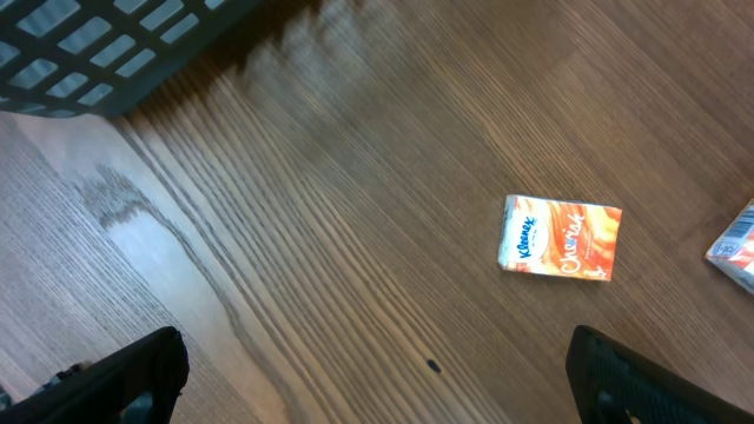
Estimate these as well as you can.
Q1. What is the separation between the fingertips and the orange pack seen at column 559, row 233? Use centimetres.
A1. 20.3 centimetres

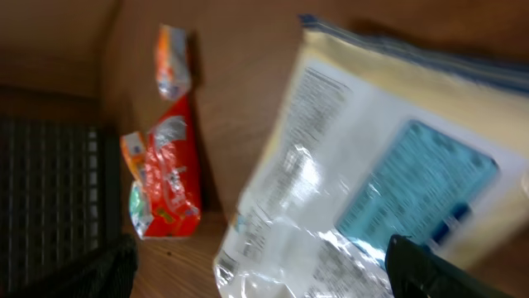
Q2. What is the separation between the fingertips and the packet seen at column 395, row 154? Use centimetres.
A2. 8.0 centimetres

